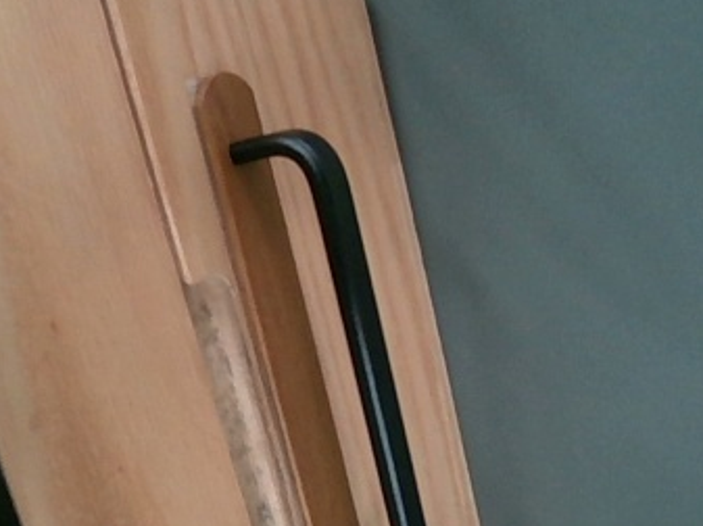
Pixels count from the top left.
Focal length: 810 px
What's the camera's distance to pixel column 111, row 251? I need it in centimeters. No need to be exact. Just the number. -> 20
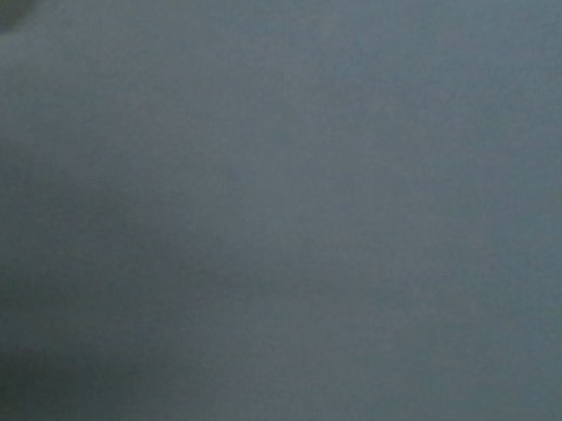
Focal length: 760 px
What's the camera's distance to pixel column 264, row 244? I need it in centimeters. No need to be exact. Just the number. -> 60
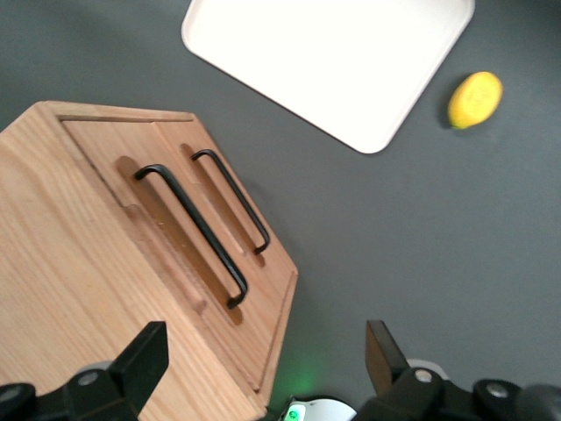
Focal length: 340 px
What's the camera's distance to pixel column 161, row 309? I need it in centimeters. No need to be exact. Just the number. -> 30
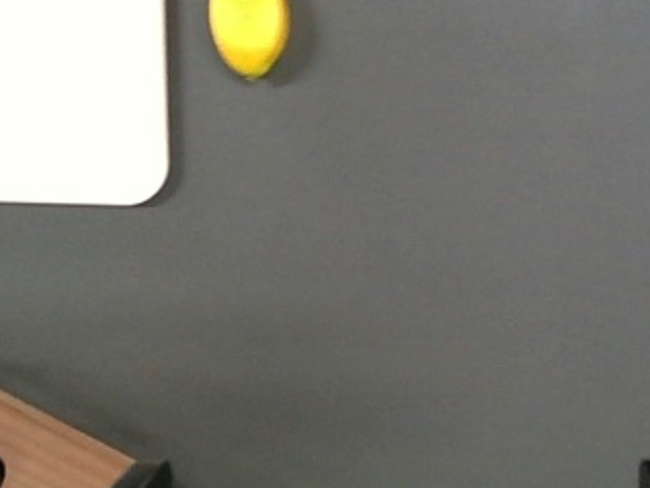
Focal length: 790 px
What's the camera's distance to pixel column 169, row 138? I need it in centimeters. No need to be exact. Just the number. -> 66
